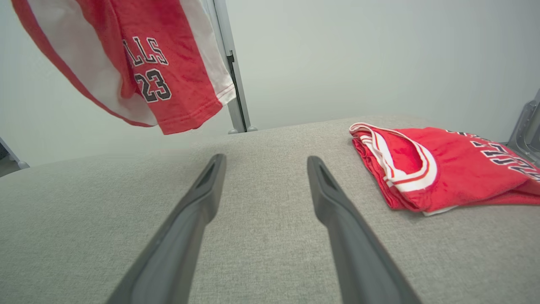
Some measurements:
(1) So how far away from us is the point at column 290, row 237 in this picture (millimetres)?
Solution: 209mm.
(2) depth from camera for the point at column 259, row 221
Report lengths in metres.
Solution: 0.229m.
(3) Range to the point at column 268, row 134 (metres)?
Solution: 0.427m.
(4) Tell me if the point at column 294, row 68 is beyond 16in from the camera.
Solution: Yes.
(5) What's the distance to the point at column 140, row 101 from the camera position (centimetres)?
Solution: 22.2cm.
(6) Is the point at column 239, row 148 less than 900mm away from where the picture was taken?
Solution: Yes.
